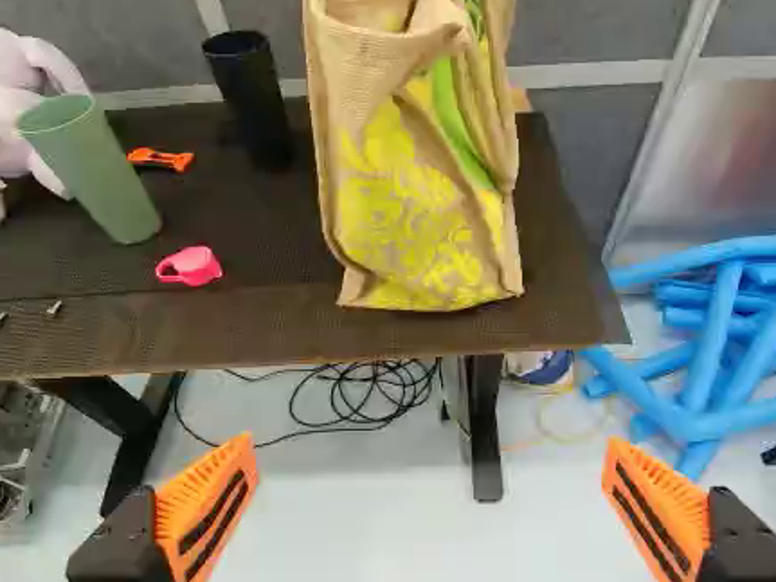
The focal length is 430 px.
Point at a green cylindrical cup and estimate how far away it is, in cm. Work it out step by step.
Location: (67, 132)
Edge pixels: (67, 188), (122, 151)
Size in pixels = sqrt((122 - 67)^2 + (188 - 151)^2) = 66 px
Physical size ≈ 7.8 cm
Distance = focal length * physical size / size in pixels = 430 * 7.8 / 66 = 50.8 cm
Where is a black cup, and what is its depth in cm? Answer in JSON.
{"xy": [240, 56], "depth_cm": 55.6}
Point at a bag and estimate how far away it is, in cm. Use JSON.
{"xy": [411, 116], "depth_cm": 34.7}
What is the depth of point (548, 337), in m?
0.479
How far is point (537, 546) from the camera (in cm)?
95.4
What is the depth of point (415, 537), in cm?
97.0
